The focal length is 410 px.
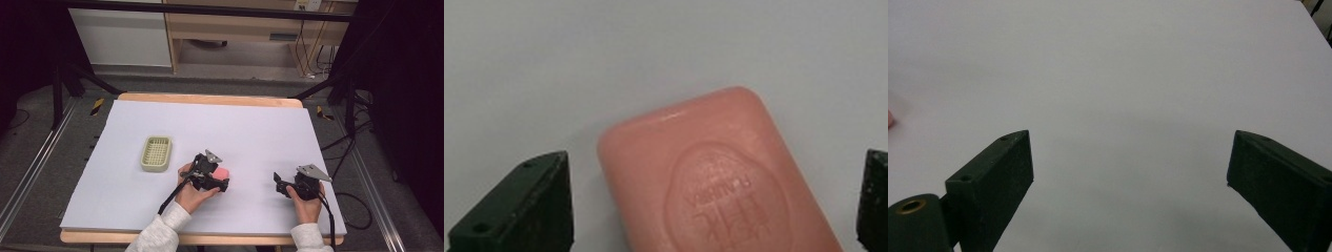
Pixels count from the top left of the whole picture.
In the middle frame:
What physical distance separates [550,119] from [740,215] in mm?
79

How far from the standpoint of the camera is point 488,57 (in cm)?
15.9

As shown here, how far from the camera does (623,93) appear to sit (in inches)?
6.05

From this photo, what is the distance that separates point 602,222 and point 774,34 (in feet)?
0.330

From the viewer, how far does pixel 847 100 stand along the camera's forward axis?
0.155m

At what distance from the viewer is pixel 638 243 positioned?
0.105 metres

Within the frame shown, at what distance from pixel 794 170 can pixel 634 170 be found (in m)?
0.045

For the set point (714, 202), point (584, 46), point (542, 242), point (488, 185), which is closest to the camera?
point (542, 242)

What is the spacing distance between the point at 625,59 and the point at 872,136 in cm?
9.7

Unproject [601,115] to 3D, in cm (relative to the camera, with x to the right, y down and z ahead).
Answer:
(-2.3, -0.4, 14.9)

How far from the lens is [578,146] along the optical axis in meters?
0.144

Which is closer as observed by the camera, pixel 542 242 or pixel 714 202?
pixel 542 242

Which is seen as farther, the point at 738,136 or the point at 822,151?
the point at 822,151

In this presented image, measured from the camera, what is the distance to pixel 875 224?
8.9cm

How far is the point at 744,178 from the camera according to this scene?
0.110 meters

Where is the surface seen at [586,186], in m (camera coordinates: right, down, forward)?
(-0.027, 0.021, 0.137)

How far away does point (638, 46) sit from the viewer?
163mm
